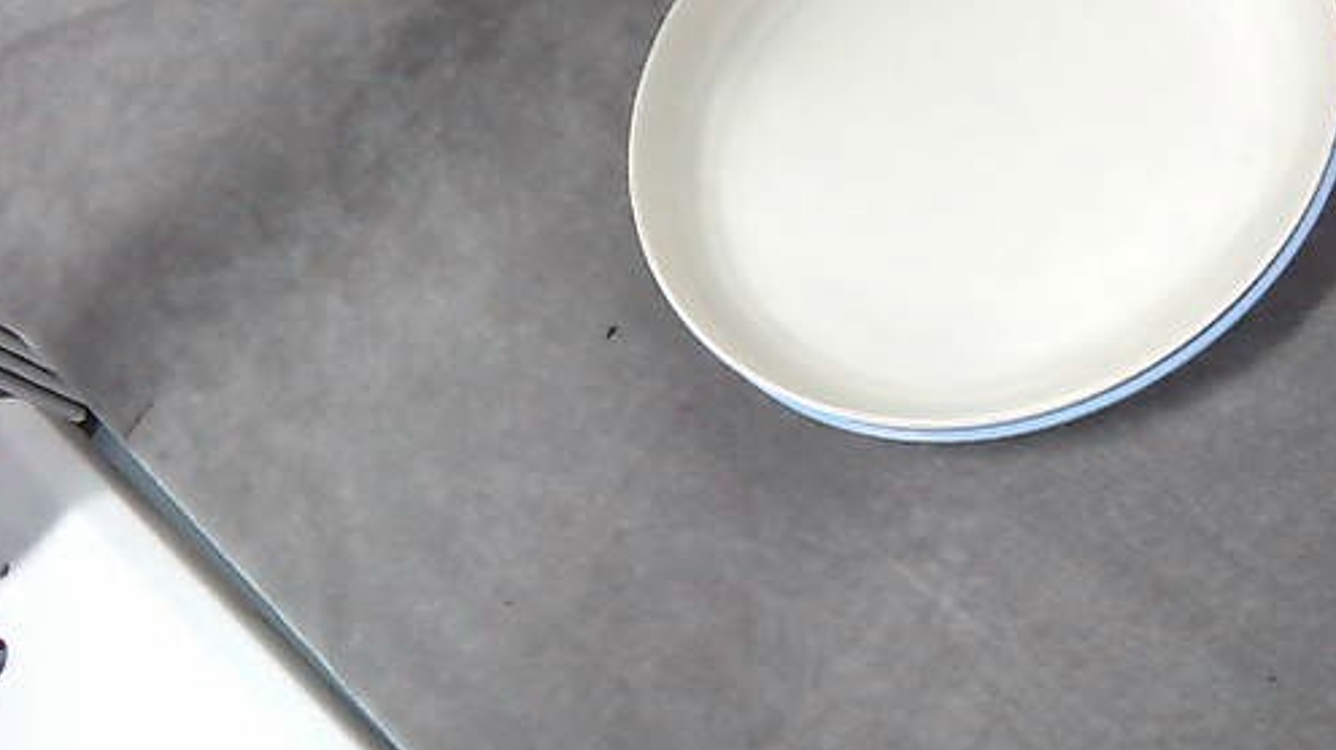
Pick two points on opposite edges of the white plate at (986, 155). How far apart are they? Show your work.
Physical size ≈ 20.8 cm
Edge pixels: (630, 176), (1334, 176)
Apparent size = 1334 - 630 = 704 px
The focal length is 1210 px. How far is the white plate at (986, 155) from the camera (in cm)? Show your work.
Distance from the camera = focal length × physical size / apparent size = 1210 × 20.8 / 704 = 35.8 cm
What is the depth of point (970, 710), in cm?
33.4
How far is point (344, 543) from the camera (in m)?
0.43
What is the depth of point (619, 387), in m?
0.41
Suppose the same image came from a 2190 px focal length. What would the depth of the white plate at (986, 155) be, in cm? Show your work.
Distance from the camera = focal length × physical size / apparent size = 2190 × 20.8 / 704 = 64.7 cm
